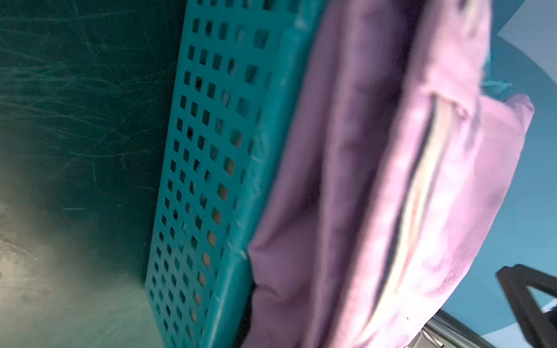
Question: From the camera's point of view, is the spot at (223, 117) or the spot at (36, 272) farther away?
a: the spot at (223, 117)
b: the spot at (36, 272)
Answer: b: the spot at (36, 272)

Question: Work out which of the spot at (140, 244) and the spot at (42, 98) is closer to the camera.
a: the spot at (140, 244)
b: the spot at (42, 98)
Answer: b: the spot at (42, 98)

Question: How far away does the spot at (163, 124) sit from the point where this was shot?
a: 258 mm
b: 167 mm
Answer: b: 167 mm

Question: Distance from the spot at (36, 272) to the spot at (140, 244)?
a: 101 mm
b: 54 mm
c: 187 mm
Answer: b: 54 mm

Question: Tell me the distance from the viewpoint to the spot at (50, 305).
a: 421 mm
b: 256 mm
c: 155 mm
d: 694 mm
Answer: c: 155 mm

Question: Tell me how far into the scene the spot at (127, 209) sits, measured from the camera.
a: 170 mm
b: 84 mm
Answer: a: 170 mm

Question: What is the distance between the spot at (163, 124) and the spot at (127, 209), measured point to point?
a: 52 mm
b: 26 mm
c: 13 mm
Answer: a: 52 mm

